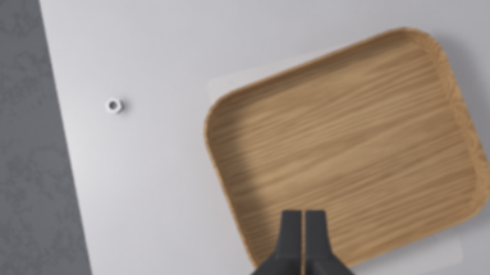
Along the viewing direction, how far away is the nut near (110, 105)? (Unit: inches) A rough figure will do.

roughly 17 inches

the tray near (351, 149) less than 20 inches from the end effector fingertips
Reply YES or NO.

YES

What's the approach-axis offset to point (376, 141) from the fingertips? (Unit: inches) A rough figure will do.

roughly 11 inches

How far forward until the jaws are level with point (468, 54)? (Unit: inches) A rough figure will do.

roughly 13 inches

